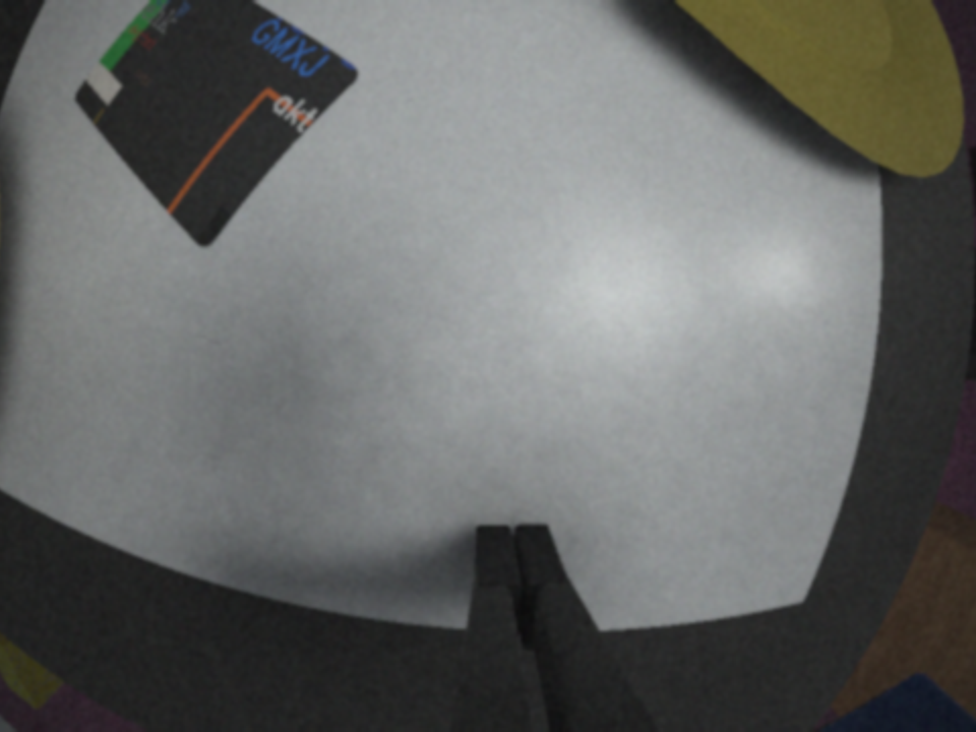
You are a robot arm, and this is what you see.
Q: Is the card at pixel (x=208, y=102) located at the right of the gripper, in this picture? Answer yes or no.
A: no
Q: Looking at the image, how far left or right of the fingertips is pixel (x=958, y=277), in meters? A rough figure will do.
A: From here, 0.18 meters right.
